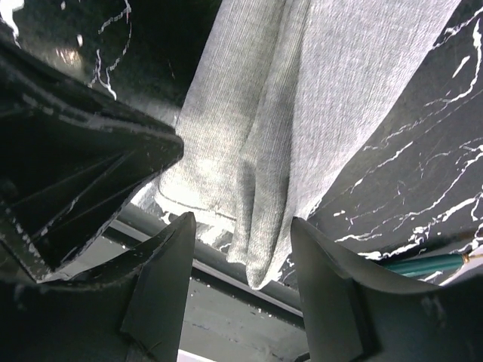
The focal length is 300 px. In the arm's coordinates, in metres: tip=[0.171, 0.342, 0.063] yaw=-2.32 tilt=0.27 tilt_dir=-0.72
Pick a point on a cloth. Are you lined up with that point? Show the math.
Cloth: pixel (299, 78)
Going straight down, the gripper lands at: (241, 193)
Gap right in the image ≈ 0.026 m
Gap up in the image ≈ 0.066 m
Image right, in the arm's axes = (cos(yaw), sin(yaw)) = (cos(-2.32), sin(-2.32)) = (-0.681, -0.732)
Image up, in the arm's axes = (-sin(yaw), cos(yaw)) = (0.732, -0.681)
Move = gap right * image right + gap up * image up = 0.026 * (-0.681, -0.732) + 0.066 * (0.732, -0.681) = (0.031, -0.064) m
Target = tip + move = (0.171, 0.342) + (0.031, -0.064) = (0.202, 0.278) m
Length of the move = sqrt(0.031^2 + (-0.064)^2) = 0.071 m
Lined up (within 0.02 m)? 0.071 >= 0.02, so no
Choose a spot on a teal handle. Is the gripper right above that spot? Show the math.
Teal handle: pixel (425, 265)
Going straight down, the gripper lands at: (241, 193)
Gap right in the image ≈ 0.149 m
Gap up in the image ≈ -0.091 m
Image right, in the arm's axes = (cos(yaw), sin(yaw)) = (cos(-2.32), sin(-2.32)) = (-0.681, -0.732)
Image up, in the arm's axes = (-sin(yaw), cos(yaw)) = (0.732, -0.681)
Move = gap right * image right + gap up * image up = 0.149 * (-0.681, -0.732) + (-0.091) * (0.732, -0.681) = (-0.168, -0.047) m
Target = tip + move = (0.171, 0.342) + (-0.168, -0.047) = (0.003, 0.295) m
Length of the move = sqrt((-0.168)^2 + (-0.047)^2) = 0.174 m
Lined up (within 0.02 m)? 0.174 >= 0.02, so no
